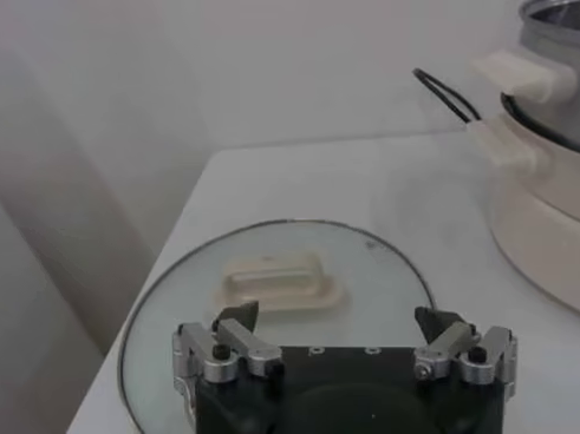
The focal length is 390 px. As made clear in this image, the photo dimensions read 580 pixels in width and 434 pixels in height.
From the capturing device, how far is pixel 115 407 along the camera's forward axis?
311 millimetres

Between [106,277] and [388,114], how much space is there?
64.4 centimetres

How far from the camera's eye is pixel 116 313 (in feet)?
2.915

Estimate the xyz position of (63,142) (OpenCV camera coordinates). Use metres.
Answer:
(-0.368, -0.122, 0.656)

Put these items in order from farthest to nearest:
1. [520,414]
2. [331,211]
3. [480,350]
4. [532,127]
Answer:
1. [331,211]
2. [532,127]
3. [520,414]
4. [480,350]

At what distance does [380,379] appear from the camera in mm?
145

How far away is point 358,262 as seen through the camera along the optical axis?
1.333ft

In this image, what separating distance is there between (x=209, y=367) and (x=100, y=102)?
0.583 m

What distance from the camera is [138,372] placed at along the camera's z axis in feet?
1.087

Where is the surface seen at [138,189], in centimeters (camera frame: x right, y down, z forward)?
(-26.5, -4.9, 70.4)

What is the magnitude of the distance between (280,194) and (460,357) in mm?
399

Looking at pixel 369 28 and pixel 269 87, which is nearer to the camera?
pixel 369 28

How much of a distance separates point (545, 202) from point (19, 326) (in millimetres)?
683

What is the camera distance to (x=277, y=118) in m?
0.626

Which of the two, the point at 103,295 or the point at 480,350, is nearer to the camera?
the point at 480,350

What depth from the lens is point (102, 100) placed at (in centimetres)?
61.7

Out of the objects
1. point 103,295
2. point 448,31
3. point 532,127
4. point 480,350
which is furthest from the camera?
point 103,295

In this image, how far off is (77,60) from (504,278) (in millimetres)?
633

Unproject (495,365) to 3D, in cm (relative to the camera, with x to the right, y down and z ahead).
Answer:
(8.2, 5.9, 14.8)

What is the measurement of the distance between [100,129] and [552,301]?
0.659 metres

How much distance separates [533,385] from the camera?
0.281 meters

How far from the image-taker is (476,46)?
0.550 meters

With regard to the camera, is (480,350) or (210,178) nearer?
(480,350)
